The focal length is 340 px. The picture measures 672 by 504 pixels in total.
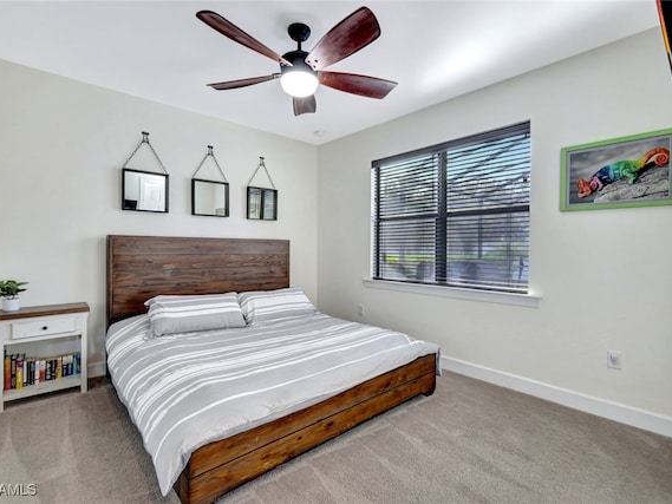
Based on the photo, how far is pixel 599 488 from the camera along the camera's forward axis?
172 centimetres

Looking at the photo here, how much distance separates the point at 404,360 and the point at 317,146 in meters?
3.30

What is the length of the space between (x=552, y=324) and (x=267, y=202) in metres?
3.18

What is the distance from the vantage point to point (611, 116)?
7.84 ft

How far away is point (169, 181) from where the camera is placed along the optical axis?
3.43 m

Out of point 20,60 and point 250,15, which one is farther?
point 20,60

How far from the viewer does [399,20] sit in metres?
2.12

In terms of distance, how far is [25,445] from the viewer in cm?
198

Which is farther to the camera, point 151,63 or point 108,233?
point 108,233

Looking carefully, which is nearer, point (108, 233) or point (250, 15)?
point (250, 15)

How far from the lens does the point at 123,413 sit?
2.38 m

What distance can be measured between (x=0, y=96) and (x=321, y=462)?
3559 mm

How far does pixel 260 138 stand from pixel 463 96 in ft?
7.60

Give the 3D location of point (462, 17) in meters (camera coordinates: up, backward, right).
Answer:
(1.44, -2.08, 0.77)

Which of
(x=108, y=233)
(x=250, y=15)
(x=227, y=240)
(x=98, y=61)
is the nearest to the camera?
(x=250, y=15)

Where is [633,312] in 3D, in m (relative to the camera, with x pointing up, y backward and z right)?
(-0.41, -2.32, 2.02)

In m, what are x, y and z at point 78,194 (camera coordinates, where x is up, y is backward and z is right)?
(0.51, -2.94, -2.26)

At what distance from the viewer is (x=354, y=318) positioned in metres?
4.23

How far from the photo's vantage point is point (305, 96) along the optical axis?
2.37 meters

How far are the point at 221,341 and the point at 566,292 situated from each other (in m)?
2.64

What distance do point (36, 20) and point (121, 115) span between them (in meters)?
1.00

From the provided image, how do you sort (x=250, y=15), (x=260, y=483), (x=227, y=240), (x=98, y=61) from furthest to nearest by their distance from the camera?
(x=227, y=240) > (x=98, y=61) > (x=250, y=15) > (x=260, y=483)

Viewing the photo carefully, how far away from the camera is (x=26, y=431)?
2.13 m
